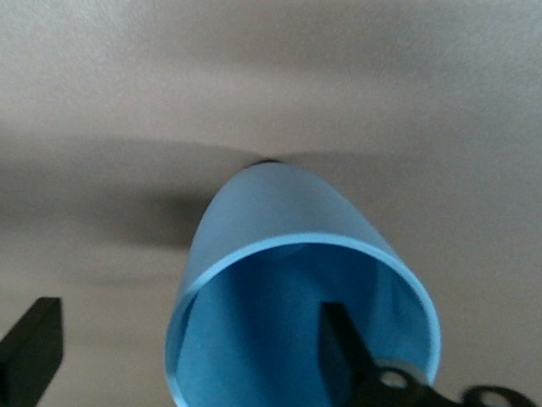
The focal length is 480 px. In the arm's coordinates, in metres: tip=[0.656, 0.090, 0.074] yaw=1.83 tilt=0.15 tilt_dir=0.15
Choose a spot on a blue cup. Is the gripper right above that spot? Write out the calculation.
Blue cup: pixel (226, 344)
Where the gripper would land: (190, 332)
Gap right in the picture ≈ 0.013 m
Gap up in the picture ≈ -0.015 m
Picture right, in the arm's axes = (cos(yaw), sin(yaw)) = (cos(1.83), sin(1.83)) = (-0.256, 0.967)
Picture up, in the arm's axes = (-sin(yaw), cos(yaw)) = (-0.967, -0.256)
Move = gap right * picture right + gap up * picture up = 0.013 * (-0.256, 0.967) + (-0.015) * (-0.967, -0.256) = (0.011, 0.016) m
Goal = tip + move = (0.656, 0.090) + (0.011, 0.016) = (0.667, 0.106) m
Length of the move = sqrt(0.011^2 + 0.016^2) = 0.019 m
Lined up (within 0.02 m)? 0.019 < 0.02, so yes
